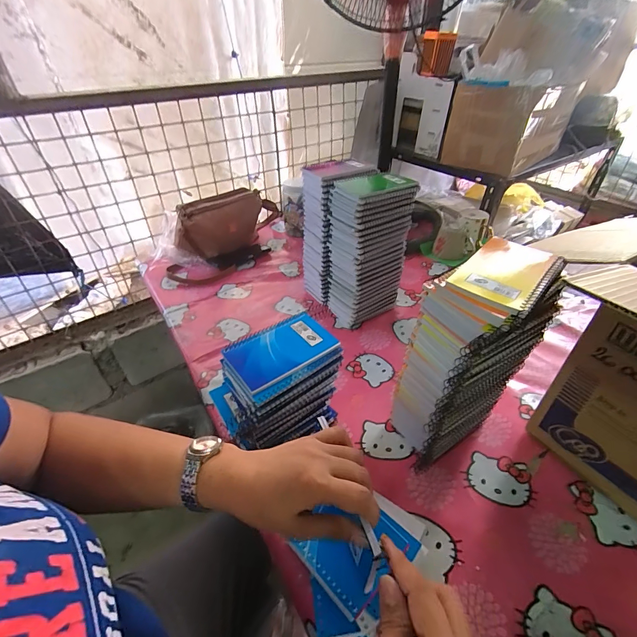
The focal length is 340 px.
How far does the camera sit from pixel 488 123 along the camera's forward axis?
92.1 centimetres

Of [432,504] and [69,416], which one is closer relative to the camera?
[69,416]

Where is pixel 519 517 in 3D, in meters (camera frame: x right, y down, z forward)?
(0.260, 0.257, 0.444)

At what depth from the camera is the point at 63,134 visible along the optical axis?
766 millimetres

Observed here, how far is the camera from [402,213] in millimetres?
634

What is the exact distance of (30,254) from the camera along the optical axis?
0.851 meters

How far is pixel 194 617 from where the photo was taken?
1.415 feet

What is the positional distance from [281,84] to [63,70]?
1.019 metres

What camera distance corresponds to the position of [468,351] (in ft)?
1.134

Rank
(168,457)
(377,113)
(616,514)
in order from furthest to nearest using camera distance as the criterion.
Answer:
(377,113)
(616,514)
(168,457)

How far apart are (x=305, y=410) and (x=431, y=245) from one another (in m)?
0.667

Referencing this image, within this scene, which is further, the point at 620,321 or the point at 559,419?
the point at 559,419

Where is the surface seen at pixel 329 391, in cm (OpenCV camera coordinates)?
(1.6, 10.7, 50.0)

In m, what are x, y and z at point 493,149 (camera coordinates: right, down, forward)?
(0.491, -0.476, 0.966)

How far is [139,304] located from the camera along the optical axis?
108.0 cm

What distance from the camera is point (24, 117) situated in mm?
712

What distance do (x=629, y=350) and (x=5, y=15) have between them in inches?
76.68

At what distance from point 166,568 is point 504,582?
43.7cm

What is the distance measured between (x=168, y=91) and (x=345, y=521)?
0.999 metres

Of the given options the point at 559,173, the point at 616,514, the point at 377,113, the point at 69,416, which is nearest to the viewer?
the point at 69,416

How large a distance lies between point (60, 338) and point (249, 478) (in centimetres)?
98.9

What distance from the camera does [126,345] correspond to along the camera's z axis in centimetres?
108.2

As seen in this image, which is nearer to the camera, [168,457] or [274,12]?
[168,457]
